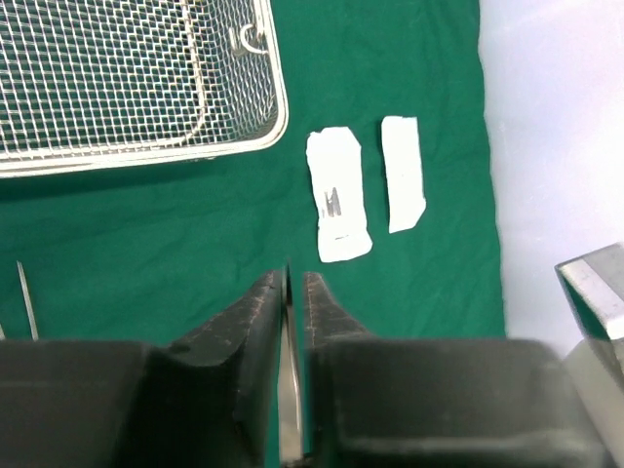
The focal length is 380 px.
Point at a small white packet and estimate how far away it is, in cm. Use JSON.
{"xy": [334, 160], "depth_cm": 33.8}
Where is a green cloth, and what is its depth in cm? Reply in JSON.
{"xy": [135, 253], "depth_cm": 24.6}
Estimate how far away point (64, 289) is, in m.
0.223
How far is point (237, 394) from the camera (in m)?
0.067
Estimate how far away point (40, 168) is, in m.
0.170
